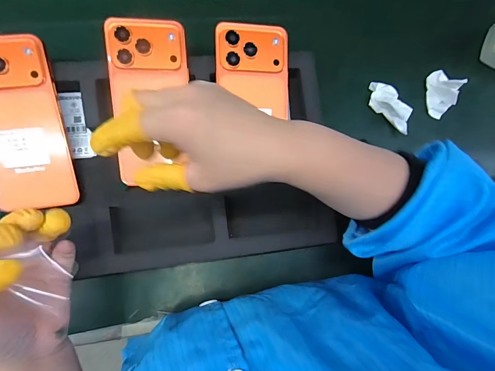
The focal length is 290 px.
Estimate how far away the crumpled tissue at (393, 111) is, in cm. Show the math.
Opposite edges: (371, 82), (406, 135)
Real span ≈ 7.9 cm
Apparent span = √((406 − 371)² + (135 − 82)²) = 64 px
Distance = focal length × real span / apparent span = 290 × 7.9 / 64 = 35.8 cm
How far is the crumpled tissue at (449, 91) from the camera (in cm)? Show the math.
Opposite edges: (439, 69), (439, 120)
Real span ≈ 6.4 cm
Apparent span = 120 − 69 = 51 px
Distance = focal length × real span / apparent span = 290 × 6.4 / 51 = 36.4 cm
